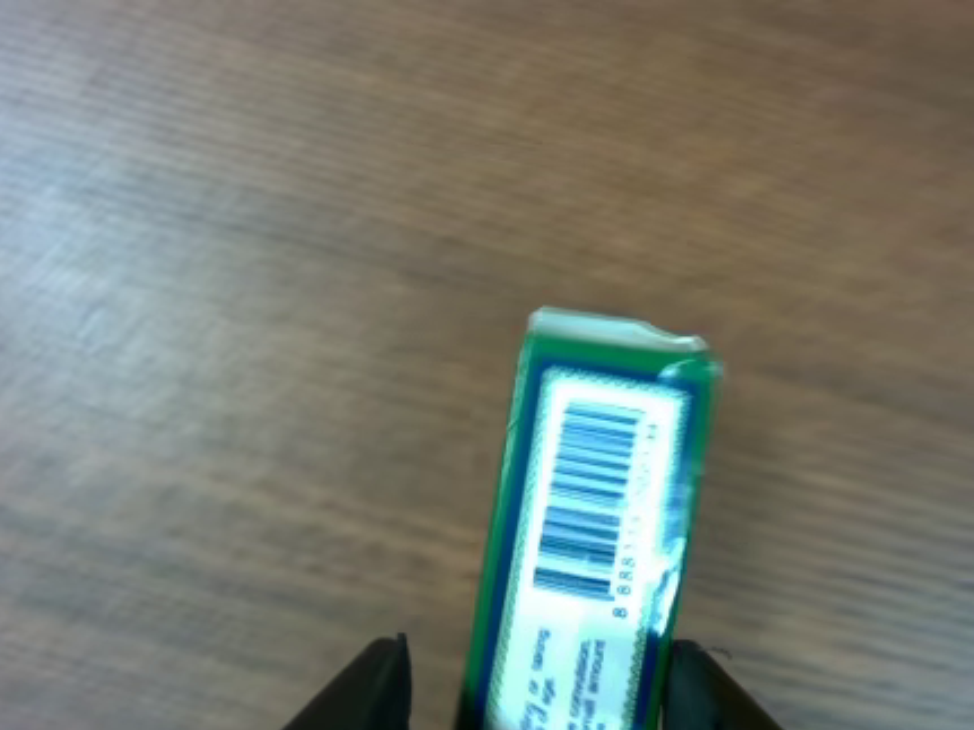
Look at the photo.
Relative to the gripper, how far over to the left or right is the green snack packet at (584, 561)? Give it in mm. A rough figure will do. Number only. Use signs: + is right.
+6
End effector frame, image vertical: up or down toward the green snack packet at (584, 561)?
up
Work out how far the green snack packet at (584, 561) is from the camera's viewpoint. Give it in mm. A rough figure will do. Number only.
84
